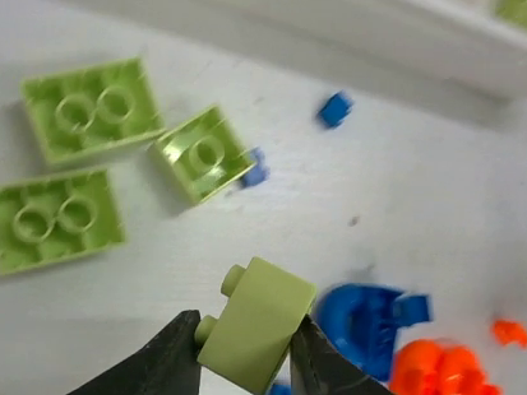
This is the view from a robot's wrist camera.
Which side of the image would the small green brick at (59, 218) move toward on its way to the small lime-green brick at (203, 157), the left or the right? Answer: Right
Which horizontal direction does the small blue brick at (334, 110) take toward the small green brick at (59, 218) in this image, right or left? Answer: Left
Does the small lime-green brick at (203, 157) come in wider than 4.4 centimeters? Answer: No
To get to the small lime-green brick at (203, 157), what vertical direction in the photo does the small green brick at (59, 218) need to move in? Answer: Up
Which vertical direction in the frame gets the small blue brick at (334, 110) over to the small green brick at (59, 218)? Answer: Down
